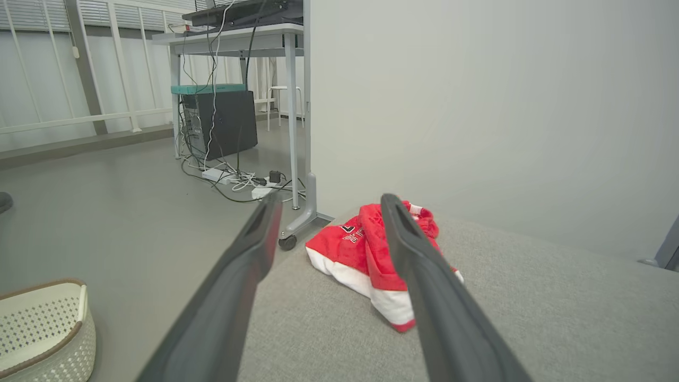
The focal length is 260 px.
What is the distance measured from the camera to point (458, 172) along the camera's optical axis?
0.73 m

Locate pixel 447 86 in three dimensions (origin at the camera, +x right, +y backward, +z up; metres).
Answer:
(0.281, -0.671, 0.259)

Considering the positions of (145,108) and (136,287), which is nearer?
(136,287)

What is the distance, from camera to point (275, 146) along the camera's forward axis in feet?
7.28

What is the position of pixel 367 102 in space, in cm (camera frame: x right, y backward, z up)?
(8.6, -80.0, 25.6)

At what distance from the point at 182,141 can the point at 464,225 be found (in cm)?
210.4

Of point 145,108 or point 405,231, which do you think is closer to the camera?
point 405,231

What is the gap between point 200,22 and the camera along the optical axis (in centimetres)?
128.9

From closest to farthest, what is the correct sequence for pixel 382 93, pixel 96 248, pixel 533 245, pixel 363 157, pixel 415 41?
pixel 533 245 < pixel 415 41 < pixel 382 93 < pixel 363 157 < pixel 96 248

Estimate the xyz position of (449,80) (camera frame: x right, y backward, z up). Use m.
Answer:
(0.283, -0.664, 0.272)

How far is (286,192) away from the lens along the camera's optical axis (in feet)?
4.61

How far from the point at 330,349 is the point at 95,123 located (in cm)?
299.4

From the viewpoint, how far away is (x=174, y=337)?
55 mm

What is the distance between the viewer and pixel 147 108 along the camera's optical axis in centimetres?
246.3

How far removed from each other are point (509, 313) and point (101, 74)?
3.05m

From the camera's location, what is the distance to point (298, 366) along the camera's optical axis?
0.739 ft

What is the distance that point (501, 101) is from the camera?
2.034ft

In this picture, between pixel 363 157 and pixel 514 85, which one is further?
pixel 363 157

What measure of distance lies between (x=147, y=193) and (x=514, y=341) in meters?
1.75

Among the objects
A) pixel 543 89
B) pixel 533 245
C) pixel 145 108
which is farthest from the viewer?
pixel 145 108

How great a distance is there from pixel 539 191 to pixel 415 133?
0.35 meters

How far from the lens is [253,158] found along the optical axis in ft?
6.33

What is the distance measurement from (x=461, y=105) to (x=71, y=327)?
1137mm
